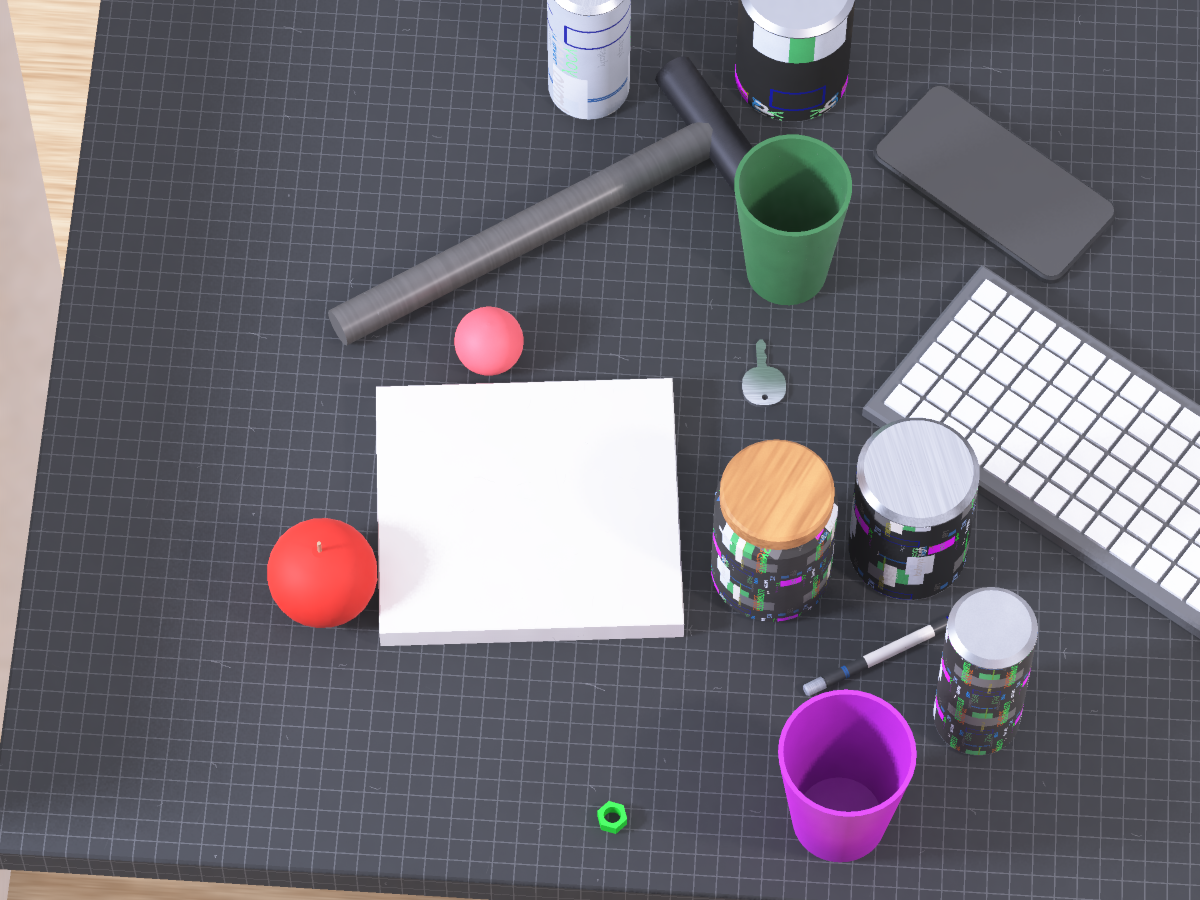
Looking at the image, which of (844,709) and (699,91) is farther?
(699,91)

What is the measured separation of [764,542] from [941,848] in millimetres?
215

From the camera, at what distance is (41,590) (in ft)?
9.59

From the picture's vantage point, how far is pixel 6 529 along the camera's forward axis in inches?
135.16

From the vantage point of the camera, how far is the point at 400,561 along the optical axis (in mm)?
2912

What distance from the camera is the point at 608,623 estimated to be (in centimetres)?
289.3

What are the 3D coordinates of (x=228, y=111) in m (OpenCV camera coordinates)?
(-0.242, -0.221, 3.083)

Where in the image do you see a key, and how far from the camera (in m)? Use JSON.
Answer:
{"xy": [763, 382], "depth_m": 2.989}

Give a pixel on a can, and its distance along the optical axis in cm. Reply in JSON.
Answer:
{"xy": [913, 508], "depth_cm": 282.9}

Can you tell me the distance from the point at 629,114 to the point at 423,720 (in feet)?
1.48

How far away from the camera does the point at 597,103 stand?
305.9 cm

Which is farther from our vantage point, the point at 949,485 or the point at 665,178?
the point at 665,178

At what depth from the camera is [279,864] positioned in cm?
284.1

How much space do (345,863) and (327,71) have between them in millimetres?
559

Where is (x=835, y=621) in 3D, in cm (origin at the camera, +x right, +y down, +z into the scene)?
(14.5, 10.6, 291.6)

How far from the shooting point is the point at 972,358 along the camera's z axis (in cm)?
298.2

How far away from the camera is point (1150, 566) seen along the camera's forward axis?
2.92 m

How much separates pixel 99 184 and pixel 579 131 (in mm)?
313
